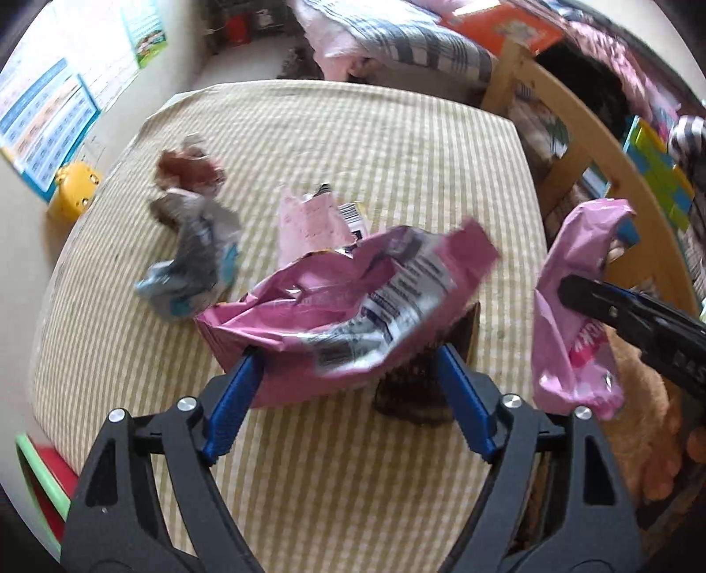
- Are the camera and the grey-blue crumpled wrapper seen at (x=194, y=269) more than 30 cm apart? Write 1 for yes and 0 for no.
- 0
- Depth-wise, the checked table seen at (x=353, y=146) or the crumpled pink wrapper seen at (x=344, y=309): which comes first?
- The crumpled pink wrapper is closer.
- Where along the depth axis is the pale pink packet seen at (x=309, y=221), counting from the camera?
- Approximately 16.1 cm.
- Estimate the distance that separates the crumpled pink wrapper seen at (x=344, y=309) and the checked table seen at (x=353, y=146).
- Estimated: 18.3 cm.
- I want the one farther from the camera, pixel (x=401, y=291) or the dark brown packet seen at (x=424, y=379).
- The dark brown packet seen at (x=424, y=379) is more distant.
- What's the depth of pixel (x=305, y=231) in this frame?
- Approximately 15.5 cm.
